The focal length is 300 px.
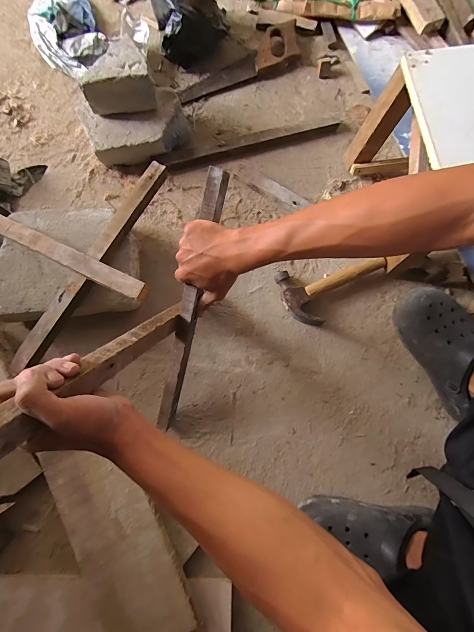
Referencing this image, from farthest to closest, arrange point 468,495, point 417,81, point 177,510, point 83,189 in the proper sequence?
point 83,189 > point 417,81 > point 468,495 > point 177,510

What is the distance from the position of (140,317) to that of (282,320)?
0.291 metres

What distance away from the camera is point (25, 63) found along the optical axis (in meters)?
0.718

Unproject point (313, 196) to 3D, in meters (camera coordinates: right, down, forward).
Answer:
(0.166, -0.260, 0.654)

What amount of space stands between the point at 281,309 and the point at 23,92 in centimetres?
78.1

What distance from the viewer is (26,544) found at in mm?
521

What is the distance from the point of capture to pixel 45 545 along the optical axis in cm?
52.6

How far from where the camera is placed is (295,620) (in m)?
0.230

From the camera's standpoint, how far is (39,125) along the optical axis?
2.243ft

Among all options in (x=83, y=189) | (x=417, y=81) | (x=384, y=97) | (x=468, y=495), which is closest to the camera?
(x=468, y=495)

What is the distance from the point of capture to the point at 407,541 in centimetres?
44.0

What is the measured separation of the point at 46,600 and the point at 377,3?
1.342 m

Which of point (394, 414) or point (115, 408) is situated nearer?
point (115, 408)

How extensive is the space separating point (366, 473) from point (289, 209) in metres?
0.535

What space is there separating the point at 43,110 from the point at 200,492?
0.862 m

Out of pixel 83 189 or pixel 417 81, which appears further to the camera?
pixel 83 189

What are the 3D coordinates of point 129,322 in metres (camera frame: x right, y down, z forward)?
(-0.221, 0.013, 0.619)

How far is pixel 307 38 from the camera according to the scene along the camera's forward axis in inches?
29.01

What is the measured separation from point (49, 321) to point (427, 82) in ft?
2.305

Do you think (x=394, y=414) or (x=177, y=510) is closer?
(x=177, y=510)

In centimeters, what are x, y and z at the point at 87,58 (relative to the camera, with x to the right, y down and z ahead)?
(-33.9, -58.4, 68.2)

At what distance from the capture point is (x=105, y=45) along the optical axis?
0.673 m

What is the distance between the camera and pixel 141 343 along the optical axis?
1.260 ft
